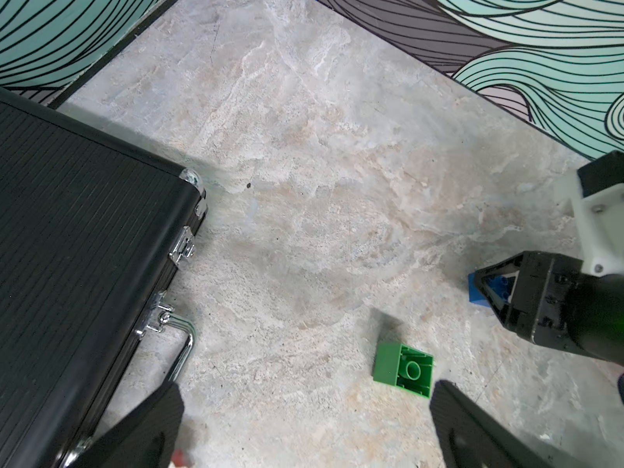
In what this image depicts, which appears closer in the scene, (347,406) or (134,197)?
(134,197)

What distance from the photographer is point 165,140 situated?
0.280m

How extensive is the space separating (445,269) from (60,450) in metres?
0.347

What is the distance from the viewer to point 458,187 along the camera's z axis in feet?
1.178

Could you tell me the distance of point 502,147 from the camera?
40.5 centimetres

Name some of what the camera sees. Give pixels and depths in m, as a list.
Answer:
- closed black case [58,243]: 0.167 m
- dark green brick [402,368]: 0.223 m

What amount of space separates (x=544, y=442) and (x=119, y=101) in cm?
55.4

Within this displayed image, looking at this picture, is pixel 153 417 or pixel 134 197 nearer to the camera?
pixel 153 417

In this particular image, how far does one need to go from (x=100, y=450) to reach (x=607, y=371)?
0.484 m

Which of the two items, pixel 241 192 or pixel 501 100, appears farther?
pixel 501 100

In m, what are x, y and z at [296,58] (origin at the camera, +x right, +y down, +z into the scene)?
(-0.022, -0.230, 0.372)

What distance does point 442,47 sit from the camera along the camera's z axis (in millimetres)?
436

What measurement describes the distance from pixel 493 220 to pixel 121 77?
1.587 ft

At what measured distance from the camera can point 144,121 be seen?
11.06 inches

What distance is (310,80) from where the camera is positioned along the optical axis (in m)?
0.363

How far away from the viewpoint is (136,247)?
17.6 cm

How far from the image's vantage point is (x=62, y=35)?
0.295m

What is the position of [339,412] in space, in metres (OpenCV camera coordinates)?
(0.024, 0.148, 0.230)
